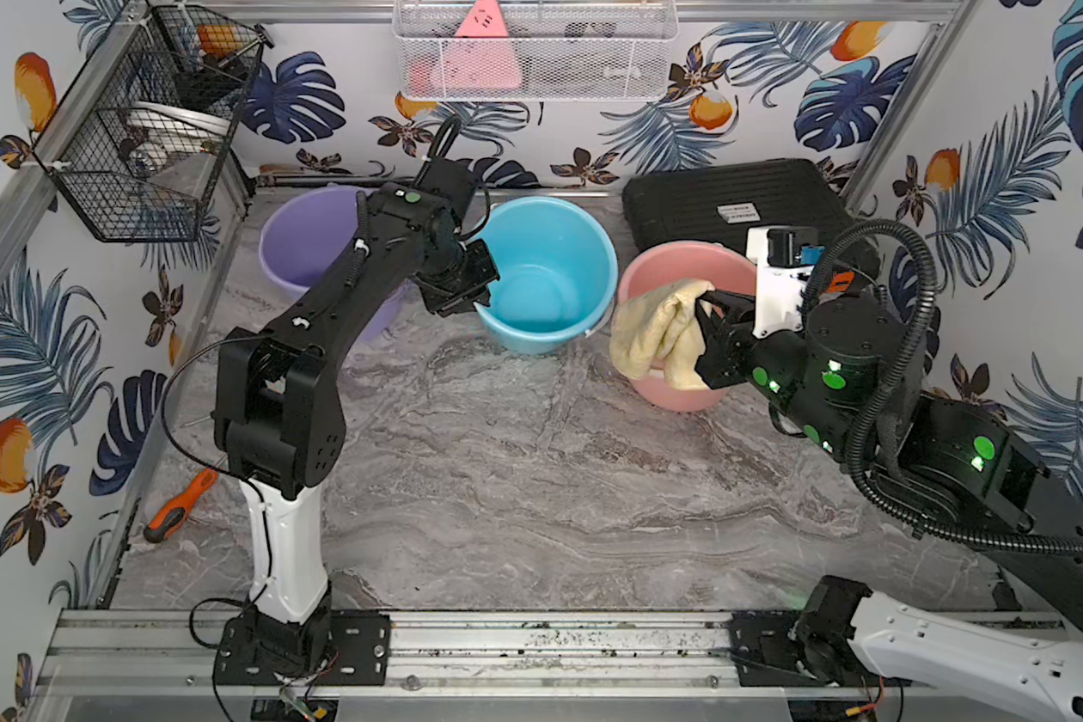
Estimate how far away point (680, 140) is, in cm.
118.3
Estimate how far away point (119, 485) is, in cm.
90.6
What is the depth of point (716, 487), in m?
0.889
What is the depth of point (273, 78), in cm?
107.7
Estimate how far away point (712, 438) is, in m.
0.935
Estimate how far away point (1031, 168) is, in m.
0.831
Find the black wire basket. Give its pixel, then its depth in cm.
(133, 150), 85.5 cm
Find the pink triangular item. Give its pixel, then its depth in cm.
(479, 62), 89.0 cm
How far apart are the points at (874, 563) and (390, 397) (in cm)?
69.1
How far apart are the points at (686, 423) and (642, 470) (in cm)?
10.3
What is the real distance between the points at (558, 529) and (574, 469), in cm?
8.4
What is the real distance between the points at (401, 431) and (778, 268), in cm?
61.5
